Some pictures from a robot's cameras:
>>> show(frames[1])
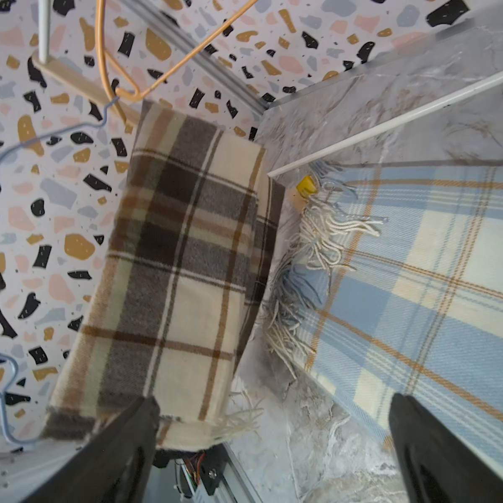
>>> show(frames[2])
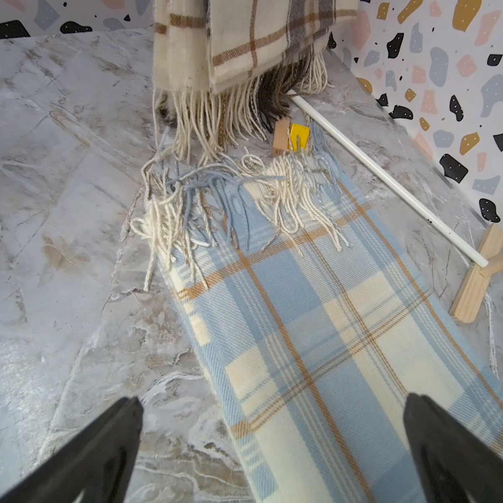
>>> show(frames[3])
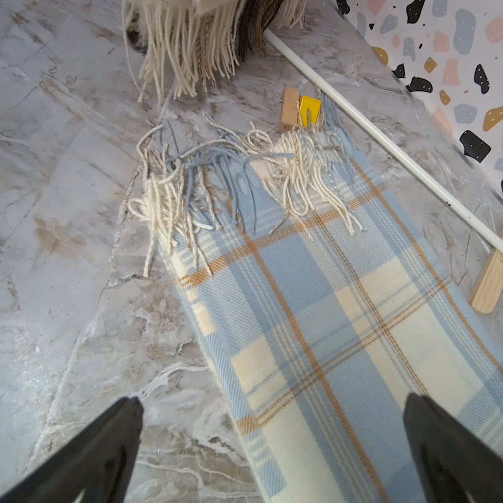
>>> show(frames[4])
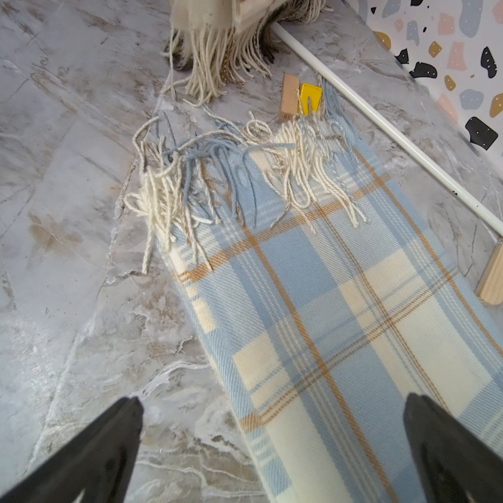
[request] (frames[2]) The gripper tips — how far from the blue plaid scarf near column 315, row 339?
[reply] Approx. 236mm.
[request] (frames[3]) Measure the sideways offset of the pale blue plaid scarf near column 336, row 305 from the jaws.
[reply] 67mm to the right.
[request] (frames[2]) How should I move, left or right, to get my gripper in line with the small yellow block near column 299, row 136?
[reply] Right.
